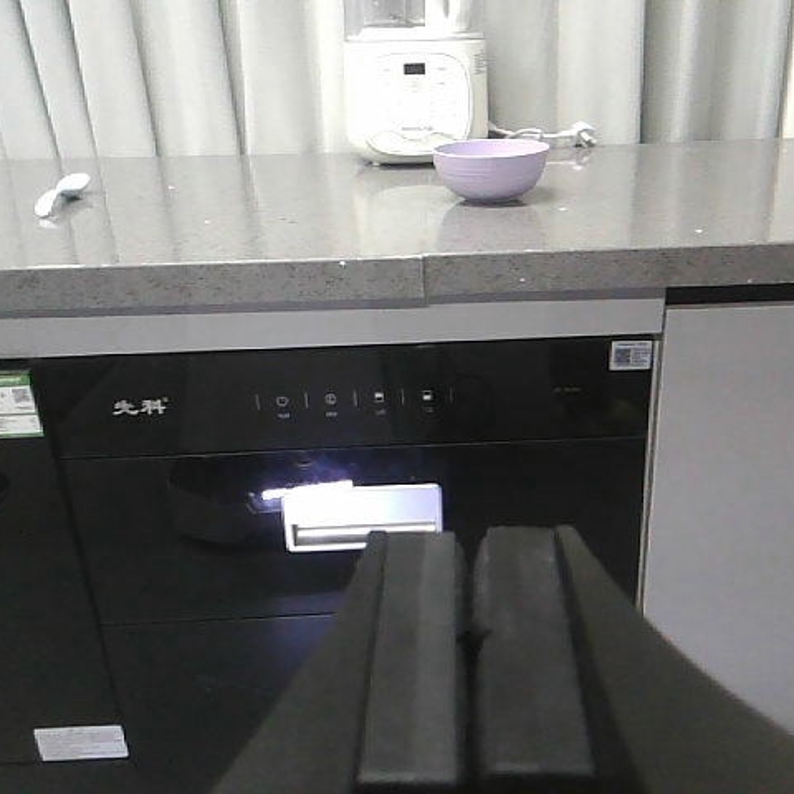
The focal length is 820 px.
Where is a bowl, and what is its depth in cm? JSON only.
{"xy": [490, 169], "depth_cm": 88.7}
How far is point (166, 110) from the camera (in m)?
1.318
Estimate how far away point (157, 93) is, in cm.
130.9
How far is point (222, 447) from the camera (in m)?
0.823
